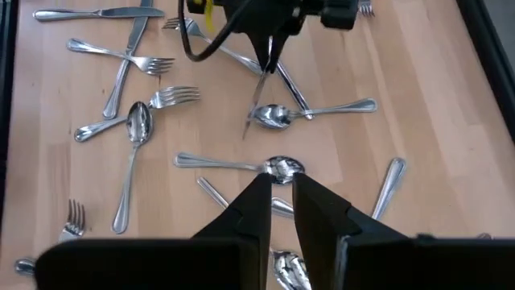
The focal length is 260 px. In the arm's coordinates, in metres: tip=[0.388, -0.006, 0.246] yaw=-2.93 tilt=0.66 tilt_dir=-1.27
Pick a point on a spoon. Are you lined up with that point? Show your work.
Spoon: pixel (140, 122)
Going straight down, the gripper lands at: (278, 212)
Error right in the picture ≈ -0.189 m
Error up in the picture ≈ 0.122 m
Picture right, in the arm's axes = (cos(yaw), sin(yaw)) = (cos(-2.93), sin(-2.93)) = (-0.978, -0.210)
Picture up, in the arm's axes = (-sin(yaw), cos(yaw)) = (0.210, -0.978)
Move = error right · picture right + error up · picture up = -0.189 · (-0.978, -0.210) + 0.122 · (0.210, -0.978) = (0.210, -0.080) m
Goal = tip + move = (0.388, -0.006) + (0.210, -0.080) = (0.598, -0.086) m
Length of the move = √(0.210² + (-0.080)²) = 0.225 m
Lined up (within 0.02 m)? 0.225 ≥ 0.02, so no
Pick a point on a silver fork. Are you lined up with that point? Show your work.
Silver fork: pixel (172, 96)
Going straight down, the gripper lands at: (278, 212)
Error right in the picture ≈ -0.147 m
Error up in the picture ≈ 0.162 m
Picture right, in the arm's axes = (cos(yaw), sin(yaw)) = (cos(-2.93), sin(-2.93)) = (-0.978, -0.210)
Picture up, in the arm's axes = (-sin(yaw), cos(yaw)) = (0.210, -0.978)
Move = error right · picture right + error up · picture up = -0.147 · (-0.978, -0.210) + 0.162 · (0.210, -0.978) = (0.178, -0.128) m
Goal = tip + move = (0.388, -0.006) + (0.178, -0.128) = (0.566, -0.134) m
Length of the move = √(0.178² + (-0.128)²) = 0.219 m
Lined up (within 0.02 m)? 0.219 ≥ 0.02, so no
